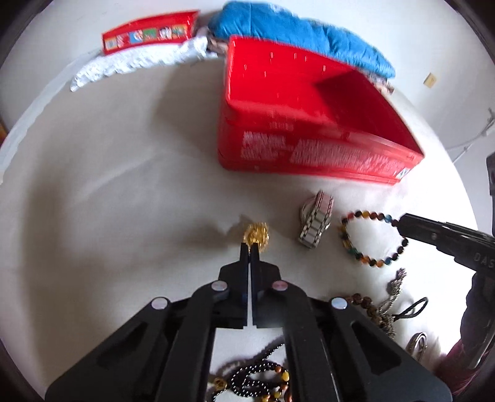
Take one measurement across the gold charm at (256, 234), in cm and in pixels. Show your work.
Physical size ~ 1.9 cm
Opposite edges: (245, 230), (268, 239)
Apparent size = sqrt((268 - 245)**2 + (239 - 230)**2) = 25 px
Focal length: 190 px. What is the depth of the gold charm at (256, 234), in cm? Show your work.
Depth = focal length * physical size / apparent size = 190 * 1.9 / 25 = 14.4 cm
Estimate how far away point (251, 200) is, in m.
0.16
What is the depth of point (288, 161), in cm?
16.4
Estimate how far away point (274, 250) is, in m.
0.14
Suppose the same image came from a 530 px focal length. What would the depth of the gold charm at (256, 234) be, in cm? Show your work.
Depth = focal length * physical size / apparent size = 530 * 1.9 / 25 = 40.3 cm
